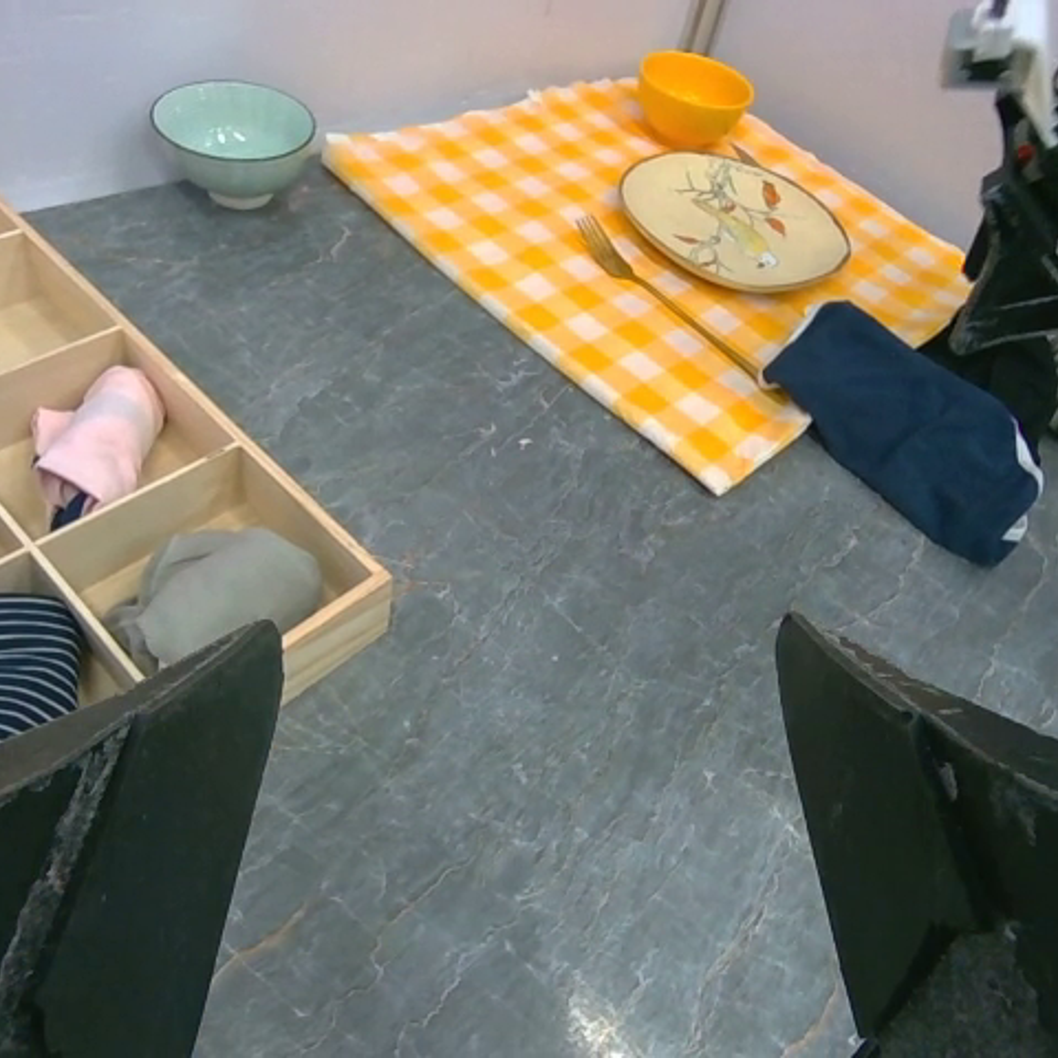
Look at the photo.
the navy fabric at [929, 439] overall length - 18.9 centimeters.
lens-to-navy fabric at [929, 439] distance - 57.8 centimeters.
